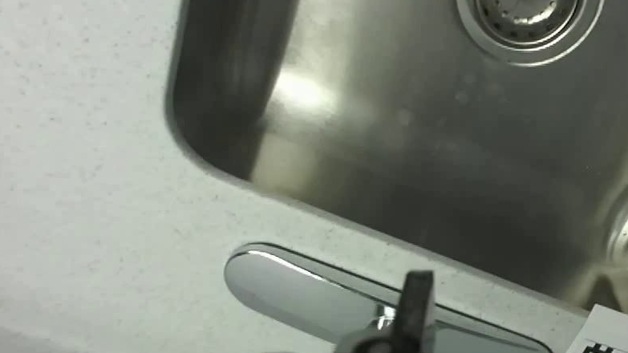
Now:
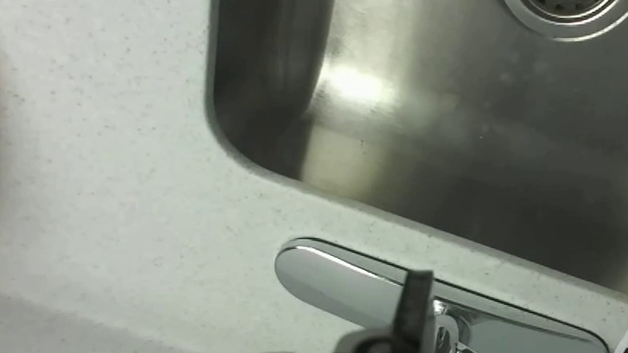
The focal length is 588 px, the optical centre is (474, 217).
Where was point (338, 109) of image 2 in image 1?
[293, 118]
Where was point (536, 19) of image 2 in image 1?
[492, 43]
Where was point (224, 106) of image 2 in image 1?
[182, 105]
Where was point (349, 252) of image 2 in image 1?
[304, 258]
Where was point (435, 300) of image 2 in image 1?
[390, 307]
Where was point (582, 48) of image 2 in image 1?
[534, 73]
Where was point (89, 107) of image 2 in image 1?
[34, 98]
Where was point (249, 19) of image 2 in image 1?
[213, 21]
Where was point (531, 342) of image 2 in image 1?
[482, 352]
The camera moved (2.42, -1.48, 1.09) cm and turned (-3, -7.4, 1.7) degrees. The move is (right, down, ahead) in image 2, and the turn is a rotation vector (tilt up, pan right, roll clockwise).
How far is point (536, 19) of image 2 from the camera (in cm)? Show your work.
Same point in image 1: (492, 43)
Lens distortion: small
Corrected for the turn = (492, 43) rotated by (3, 7.4, -1.7) degrees = (564, 5)
Parallax in x = 564 - 536 = 28 px
Pixels from centre = 564 - 474 = 90 px
Depth = (focal length * move right - pixels from centre * move ahead) / parallax = (588 * 2.42 - 90 * 1.09) / 28 = (1422.96 - 98.1) / 28 = 1324.86 / 28 = 47.3 cm
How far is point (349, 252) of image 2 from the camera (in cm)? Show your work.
Same point in image 1: (304, 258)
Lens distortion: small
Corrected for the turn = (304, 258) rotated by (3, 7.4, -1.7) degrees = (385, 230)
Parallax in x = 385 - 349 = 36 px
Pixels from centre = 385 - 474 = -89 px
Depth = (focal length * move right - pixels from centre * move ahead) / parallax = (588 * 2.42 - (-89) * 1.09) / 36 = (1422.96 - (-97.01)) / 36 = 1519.97 / 36 = 42.2 cm
